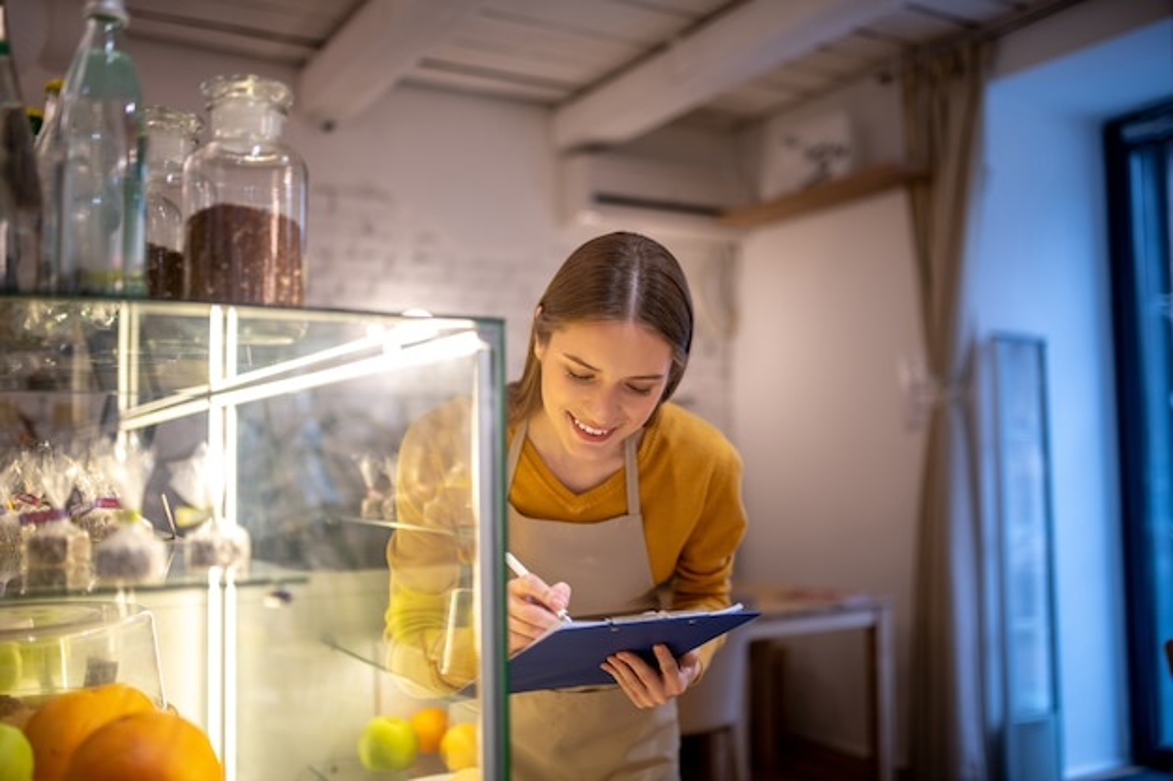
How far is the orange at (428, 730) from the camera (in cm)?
96.5
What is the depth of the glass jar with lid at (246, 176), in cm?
108.0
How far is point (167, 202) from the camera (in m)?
1.150
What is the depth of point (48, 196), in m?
0.902
